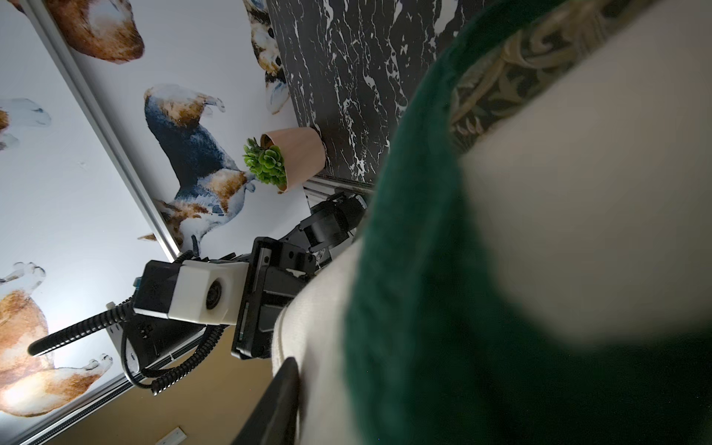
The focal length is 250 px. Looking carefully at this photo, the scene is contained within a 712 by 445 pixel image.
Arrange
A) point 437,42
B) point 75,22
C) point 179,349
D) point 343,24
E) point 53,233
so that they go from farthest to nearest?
point 53,233 → point 75,22 → point 343,24 → point 437,42 → point 179,349

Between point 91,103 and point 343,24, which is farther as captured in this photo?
point 91,103

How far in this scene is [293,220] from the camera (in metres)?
0.844

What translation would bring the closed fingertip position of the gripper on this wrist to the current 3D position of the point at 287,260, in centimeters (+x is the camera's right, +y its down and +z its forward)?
(-5.8, -1.9, 15.2)

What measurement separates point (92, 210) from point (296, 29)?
1.897 feet

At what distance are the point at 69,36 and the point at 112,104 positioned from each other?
113mm

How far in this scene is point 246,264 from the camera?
0.700 ft

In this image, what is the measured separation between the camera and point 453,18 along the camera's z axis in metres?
0.280

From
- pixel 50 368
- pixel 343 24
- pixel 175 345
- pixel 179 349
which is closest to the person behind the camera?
pixel 175 345

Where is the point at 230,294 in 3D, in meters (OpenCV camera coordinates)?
(-0.086, 0.048, 0.186)

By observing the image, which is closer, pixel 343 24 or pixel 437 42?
pixel 437 42

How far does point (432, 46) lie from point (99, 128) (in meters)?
0.644

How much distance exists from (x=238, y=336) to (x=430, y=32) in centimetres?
37.8

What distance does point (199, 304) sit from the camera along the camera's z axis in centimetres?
15.1

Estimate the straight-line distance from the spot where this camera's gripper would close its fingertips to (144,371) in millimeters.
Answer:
212

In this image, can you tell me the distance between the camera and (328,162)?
25.37 inches

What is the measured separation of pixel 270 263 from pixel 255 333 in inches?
2.23

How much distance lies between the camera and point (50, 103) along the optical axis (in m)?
0.477

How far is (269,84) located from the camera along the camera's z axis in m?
0.696

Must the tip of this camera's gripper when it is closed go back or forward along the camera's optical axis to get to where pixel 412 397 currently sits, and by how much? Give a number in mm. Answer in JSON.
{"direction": "back", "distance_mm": 19}

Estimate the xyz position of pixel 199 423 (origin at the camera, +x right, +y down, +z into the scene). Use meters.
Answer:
(-0.496, 0.626, 0.845)

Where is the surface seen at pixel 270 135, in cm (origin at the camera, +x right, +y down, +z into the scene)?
(-16.9, -18.8, 55.7)

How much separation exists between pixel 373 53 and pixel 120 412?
1.046 metres

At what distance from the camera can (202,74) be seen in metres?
0.603

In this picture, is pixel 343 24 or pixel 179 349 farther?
pixel 343 24

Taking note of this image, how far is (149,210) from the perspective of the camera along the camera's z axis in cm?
59.2

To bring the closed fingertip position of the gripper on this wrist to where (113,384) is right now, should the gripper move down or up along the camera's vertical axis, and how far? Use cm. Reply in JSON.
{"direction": "down", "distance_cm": 33.8}
